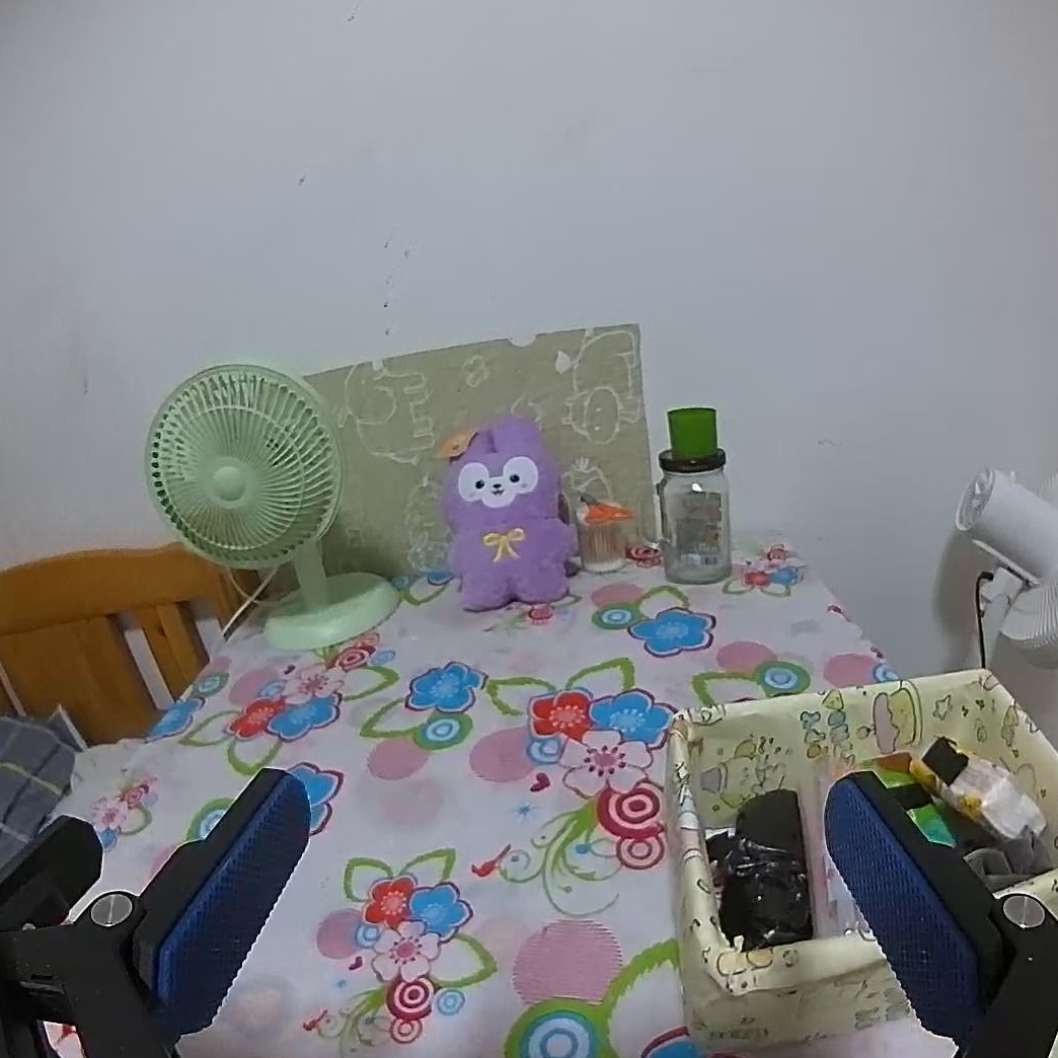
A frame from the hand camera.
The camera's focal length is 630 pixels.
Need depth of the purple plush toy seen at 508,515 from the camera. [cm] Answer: 66.8
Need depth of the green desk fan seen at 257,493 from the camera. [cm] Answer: 53.8
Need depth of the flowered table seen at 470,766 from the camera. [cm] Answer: 44.8
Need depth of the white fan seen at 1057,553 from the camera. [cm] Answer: 60.2
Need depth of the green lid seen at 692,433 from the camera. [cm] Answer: 61.5
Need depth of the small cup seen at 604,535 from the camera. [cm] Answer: 71.6
